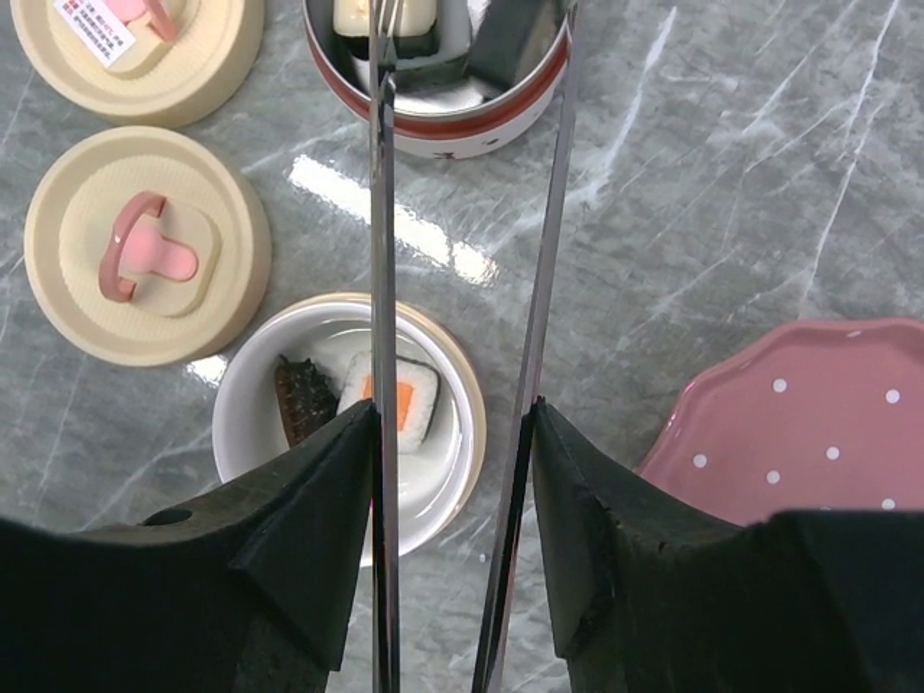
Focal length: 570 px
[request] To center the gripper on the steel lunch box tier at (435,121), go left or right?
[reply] left
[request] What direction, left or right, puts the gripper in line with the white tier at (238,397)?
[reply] left
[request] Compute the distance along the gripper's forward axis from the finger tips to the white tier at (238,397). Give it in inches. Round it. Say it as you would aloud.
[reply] two inches
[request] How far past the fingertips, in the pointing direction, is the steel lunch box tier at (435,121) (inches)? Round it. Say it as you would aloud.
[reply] five inches
